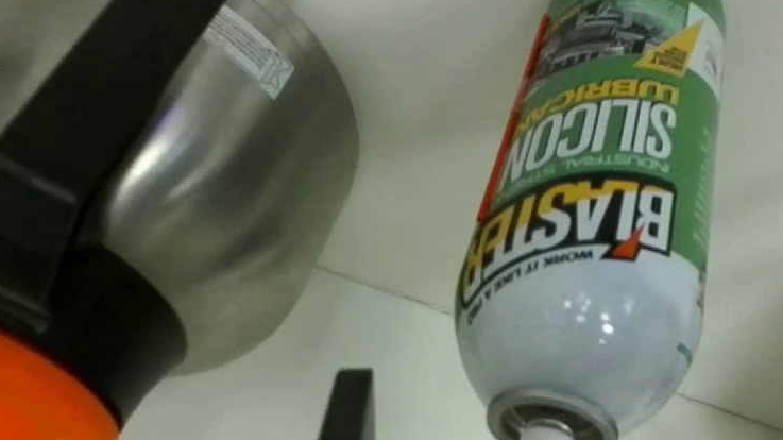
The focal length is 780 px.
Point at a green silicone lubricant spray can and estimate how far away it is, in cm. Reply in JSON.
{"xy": [578, 303], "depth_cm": 18.2}
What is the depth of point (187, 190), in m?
0.27
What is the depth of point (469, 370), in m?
0.20
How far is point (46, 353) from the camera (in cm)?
23.8
